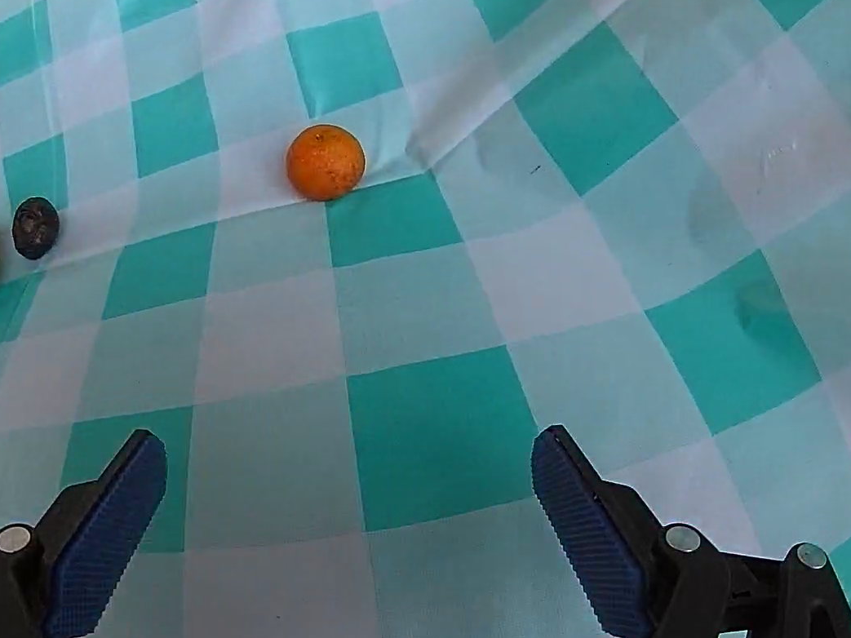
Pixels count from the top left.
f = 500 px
Need to know the nearer one: the teal-and-white checked cloth or the small orange fruit at (323, 159).
=> teal-and-white checked cloth
Estimate the small orange fruit at (323, 159)'s real width, not how big it looks in the image. Report lengths in cm. Digits only.
=> 3.8
How far off is the small dark round fruit at (37, 218) from whoever took this picture? Report lengths in cm. Digits only.
=> 26.4
